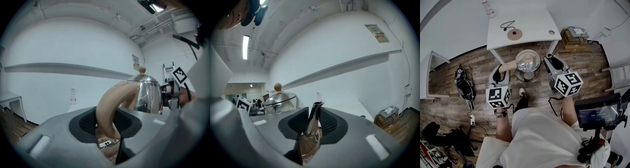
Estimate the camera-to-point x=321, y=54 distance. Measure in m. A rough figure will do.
Around 0.90 m
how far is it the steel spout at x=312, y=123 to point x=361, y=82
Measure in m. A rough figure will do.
Around 1.05 m
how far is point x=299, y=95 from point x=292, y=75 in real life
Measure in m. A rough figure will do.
Around 0.59 m
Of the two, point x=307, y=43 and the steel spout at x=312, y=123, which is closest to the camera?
The steel spout at x=312, y=123
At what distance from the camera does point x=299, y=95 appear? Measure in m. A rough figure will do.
Around 1.39 m
